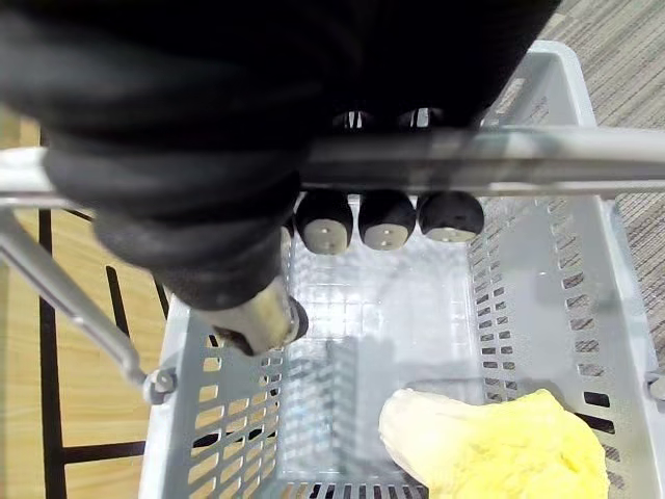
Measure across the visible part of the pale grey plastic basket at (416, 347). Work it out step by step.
True size: about 26.9 cm
Opposite edges: (164, 349), (652, 347)
Size in pixels = sqrt((652 - 164)^2 + (349 - 347)^2) = 488 px
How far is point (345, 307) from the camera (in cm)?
37.0
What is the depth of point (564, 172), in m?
0.080
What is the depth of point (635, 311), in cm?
17.1
